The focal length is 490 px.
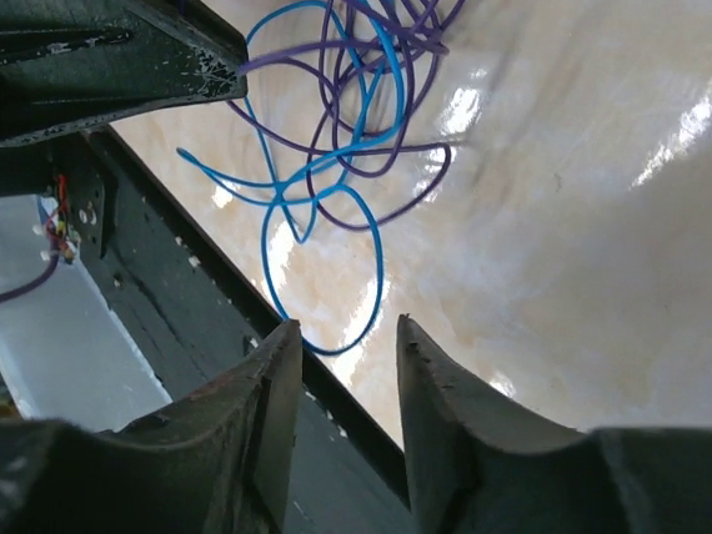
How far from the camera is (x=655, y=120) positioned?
0.11 m

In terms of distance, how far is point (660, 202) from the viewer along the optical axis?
0.384ft

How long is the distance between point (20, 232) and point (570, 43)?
58.0 centimetres

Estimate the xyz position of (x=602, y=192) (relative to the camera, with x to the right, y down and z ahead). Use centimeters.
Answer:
(6.4, -1.9, 12.6)

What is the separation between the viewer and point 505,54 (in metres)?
0.14

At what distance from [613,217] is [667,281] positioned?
2.0cm

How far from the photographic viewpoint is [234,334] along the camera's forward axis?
0.27m

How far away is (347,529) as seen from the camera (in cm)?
23.1

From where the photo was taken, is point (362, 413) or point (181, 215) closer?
point (362, 413)

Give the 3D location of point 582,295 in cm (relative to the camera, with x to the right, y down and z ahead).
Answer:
(6.3, 0.8, 13.5)

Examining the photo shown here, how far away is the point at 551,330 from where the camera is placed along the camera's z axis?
0.472 feet

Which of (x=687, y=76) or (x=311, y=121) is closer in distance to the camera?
(x=687, y=76)

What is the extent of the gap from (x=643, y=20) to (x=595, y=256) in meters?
0.06

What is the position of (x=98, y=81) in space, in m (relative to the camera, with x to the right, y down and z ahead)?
(-0.075, -0.054, 0.141)

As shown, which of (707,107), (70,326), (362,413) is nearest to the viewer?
(707,107)

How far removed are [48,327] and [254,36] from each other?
1.506ft

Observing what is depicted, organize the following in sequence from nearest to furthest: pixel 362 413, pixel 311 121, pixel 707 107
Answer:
1. pixel 707 107
2. pixel 311 121
3. pixel 362 413

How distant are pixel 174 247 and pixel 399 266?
16.9 centimetres

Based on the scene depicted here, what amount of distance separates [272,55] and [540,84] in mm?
110

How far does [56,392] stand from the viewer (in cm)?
56.0

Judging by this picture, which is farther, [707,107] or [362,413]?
[362,413]

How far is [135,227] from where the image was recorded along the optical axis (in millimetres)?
322

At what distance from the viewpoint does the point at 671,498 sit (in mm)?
31
